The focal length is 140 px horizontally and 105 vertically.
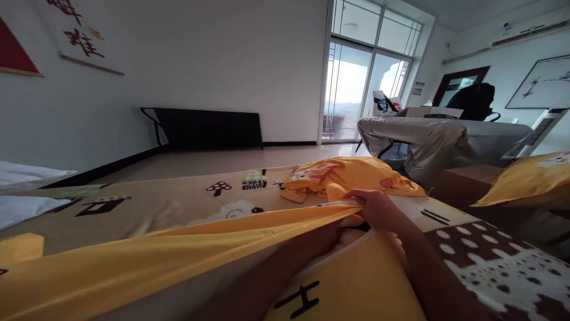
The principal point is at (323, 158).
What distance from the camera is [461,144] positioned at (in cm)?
84.1

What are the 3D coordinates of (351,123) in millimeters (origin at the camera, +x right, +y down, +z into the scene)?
(901, -1516, 4636)

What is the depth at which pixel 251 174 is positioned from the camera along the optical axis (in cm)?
73.9

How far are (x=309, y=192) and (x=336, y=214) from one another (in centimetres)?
34.9

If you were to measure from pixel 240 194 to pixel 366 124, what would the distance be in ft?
4.493

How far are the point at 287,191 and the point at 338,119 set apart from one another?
2.807 m

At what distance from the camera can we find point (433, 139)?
93.2 centimetres

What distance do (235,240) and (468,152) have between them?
1.219 metres

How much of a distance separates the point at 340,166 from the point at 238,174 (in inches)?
20.93

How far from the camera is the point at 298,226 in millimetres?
215

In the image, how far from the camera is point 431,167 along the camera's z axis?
3.326 feet

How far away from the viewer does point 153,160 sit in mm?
1633

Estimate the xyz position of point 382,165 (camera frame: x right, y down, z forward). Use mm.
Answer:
(261, 39, 635)

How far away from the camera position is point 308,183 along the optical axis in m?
0.545

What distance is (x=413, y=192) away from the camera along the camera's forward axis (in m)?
0.591

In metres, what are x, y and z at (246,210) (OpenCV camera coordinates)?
(-0.253, 0.224, 0.469)

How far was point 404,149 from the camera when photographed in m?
2.184

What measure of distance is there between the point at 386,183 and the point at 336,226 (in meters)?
0.389
